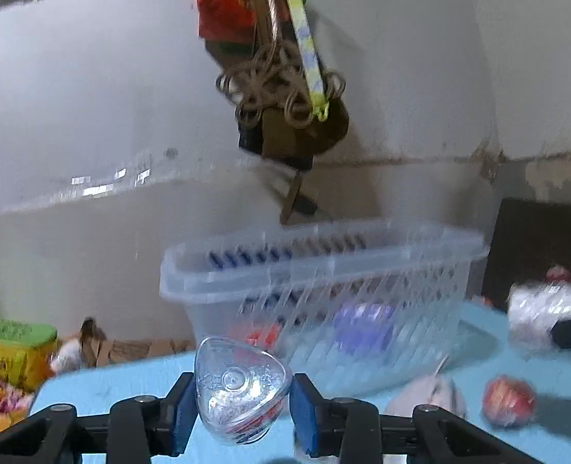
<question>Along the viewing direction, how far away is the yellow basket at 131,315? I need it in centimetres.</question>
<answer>I can't answer that: there isn't a yellow basket in the photo.</answer>
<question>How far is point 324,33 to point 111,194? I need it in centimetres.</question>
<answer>Straight line: 82.4 cm.</answer>
